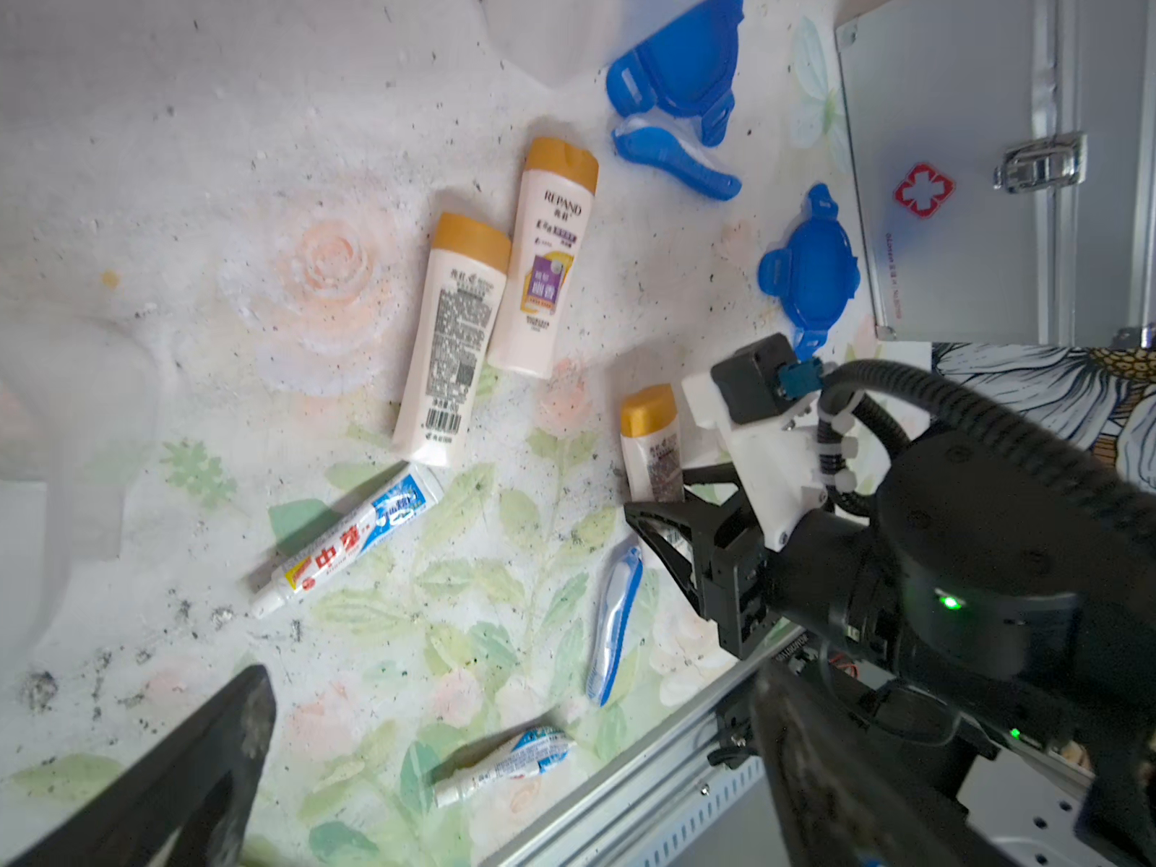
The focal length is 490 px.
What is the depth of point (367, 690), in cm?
27.8
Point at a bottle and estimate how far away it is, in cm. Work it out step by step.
Pixel: (561, 170)
Endpoints: (512, 250), (573, 264)
Span in pixels = √((573 - 512)² + (264 - 250)²) = 63 px
Physical span ≈ 3.4 cm
Depth = focal length × physical span / span in pixels = 490 × 3.4 / 63 = 26.4 cm
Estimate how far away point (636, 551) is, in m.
0.36
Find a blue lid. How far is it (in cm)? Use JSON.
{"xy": [676, 70], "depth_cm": 30.3}
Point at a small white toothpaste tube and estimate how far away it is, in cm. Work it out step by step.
Pixel: (537, 751)
Endpoints: (437, 805), (567, 734)
Span in pixels = √((567 - 437)² + (805 - 734)²) = 148 px
Physical span ≈ 9.2 cm
Depth = focal length × physical span / span in pixels = 490 × 9.2 / 148 = 30.5 cm
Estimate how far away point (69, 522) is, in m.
0.20
